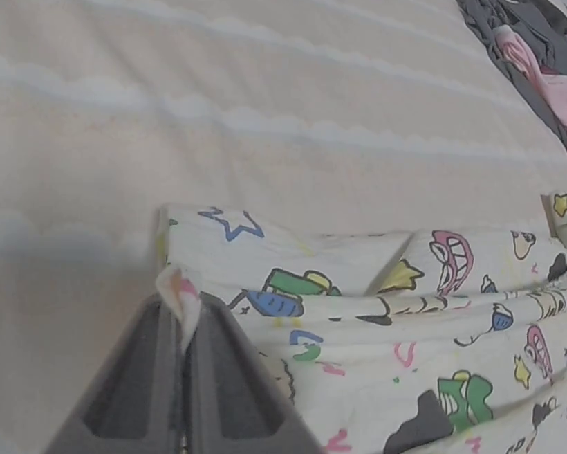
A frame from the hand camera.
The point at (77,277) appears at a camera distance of 12.1 centimetres.
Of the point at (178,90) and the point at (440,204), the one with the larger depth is the point at (440,204).
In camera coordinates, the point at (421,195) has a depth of 24.5 centimetres.
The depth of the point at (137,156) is 14.8 centimetres.
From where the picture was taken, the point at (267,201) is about 17.7 centimetres away.
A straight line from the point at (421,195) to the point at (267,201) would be 12.1 centimetres long.
